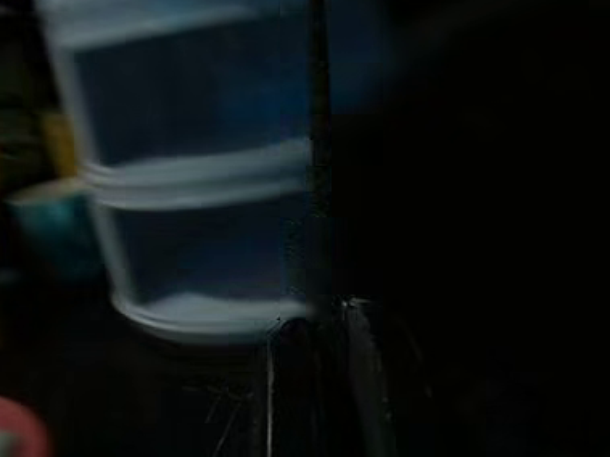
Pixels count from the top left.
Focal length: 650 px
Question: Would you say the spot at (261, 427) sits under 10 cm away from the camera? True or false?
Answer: True.

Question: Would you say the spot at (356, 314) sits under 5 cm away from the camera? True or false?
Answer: False.

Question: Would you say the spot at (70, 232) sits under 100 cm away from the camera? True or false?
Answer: True.

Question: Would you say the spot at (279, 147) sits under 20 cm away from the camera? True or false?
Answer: False.

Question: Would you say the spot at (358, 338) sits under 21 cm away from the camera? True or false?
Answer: True.

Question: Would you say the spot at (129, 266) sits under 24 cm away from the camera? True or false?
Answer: False.

